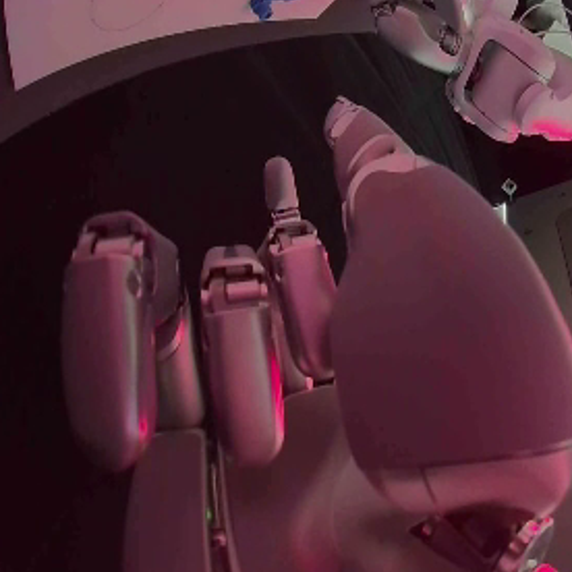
Can you tell me which is farther away, the spot at <523, 156> or the spot at <568, 284>?
A: the spot at <523, 156>
B: the spot at <568, 284>
A

Which is nearest the camera out of the spot at <539, 177> and the spot at <498, 164>?
A: the spot at <498, 164>
B: the spot at <539, 177>
B

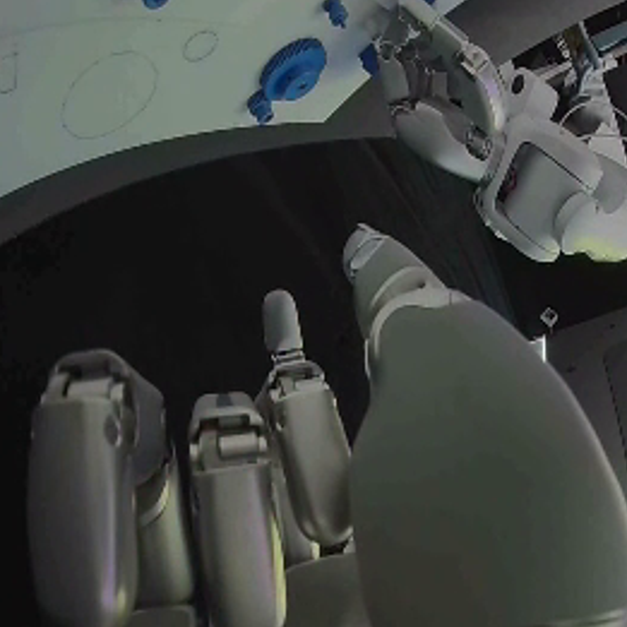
Can you tell me which is farther away, the spot at <623, 320> or the spot at <246, 68>?
A: the spot at <623, 320>
B: the spot at <246, 68>
A

Which is nearest the camera out of the spot at <407, 219> and the spot at <181, 152>?
A: the spot at <181, 152>
B: the spot at <407, 219>
A

